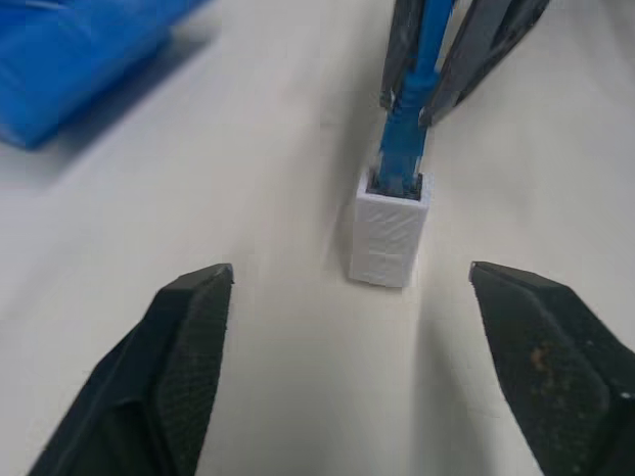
farther from viewpoint the spot at [525, 137] vs the white coupler near [388, 232] - the spot at [525, 137]
depth of the spot at [217, 326] - 0.09 m
camera proximity the spot at [578, 372] vs the spot at [462, 411] - the spot at [578, 372]
depth at the spot at [391, 75] - 0.09 m
distant one of the spot at [310, 106], the spot at [523, 333] - the spot at [310, 106]
straight-line distance the spot at [462, 411] to the white coupler near [388, 232] - 0.05 m
